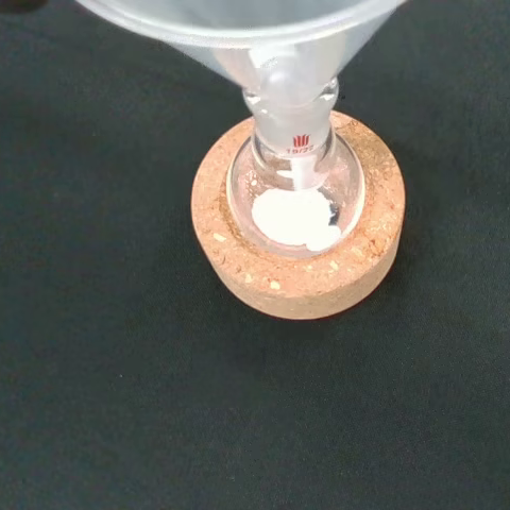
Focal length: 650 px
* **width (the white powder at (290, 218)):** 0.027 m
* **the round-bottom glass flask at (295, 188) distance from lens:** 0.213 m
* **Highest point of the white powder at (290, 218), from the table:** 0.044 m
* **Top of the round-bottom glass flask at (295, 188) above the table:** 0.100 m
